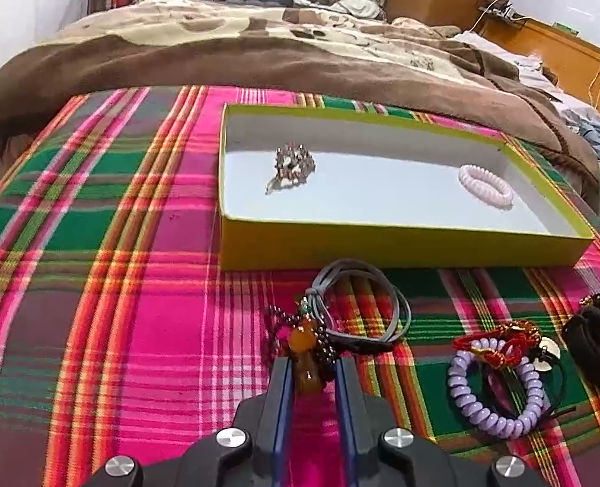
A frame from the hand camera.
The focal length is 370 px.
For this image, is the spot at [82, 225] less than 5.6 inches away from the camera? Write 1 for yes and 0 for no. 0
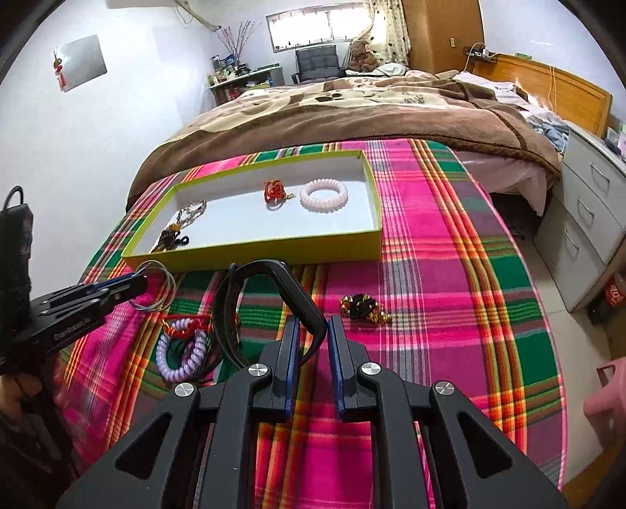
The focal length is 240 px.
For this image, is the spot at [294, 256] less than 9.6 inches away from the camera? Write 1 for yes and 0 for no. 1
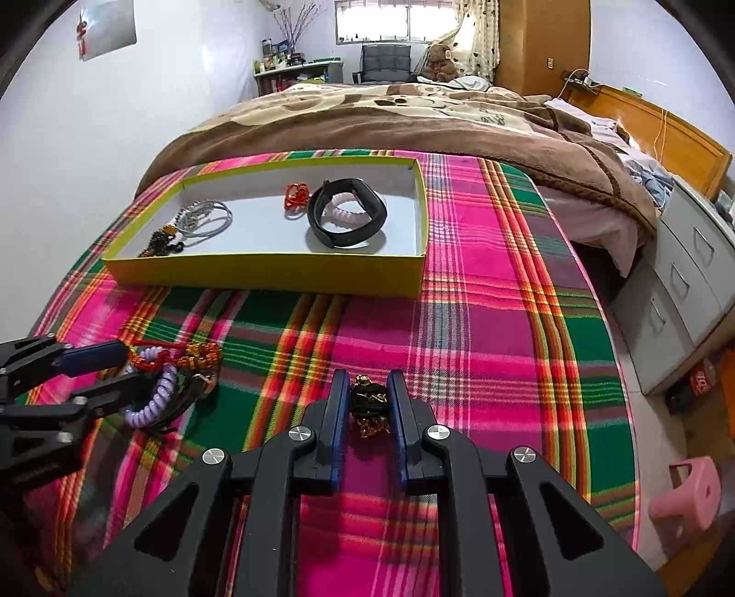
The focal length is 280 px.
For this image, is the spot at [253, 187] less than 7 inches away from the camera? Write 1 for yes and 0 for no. 0
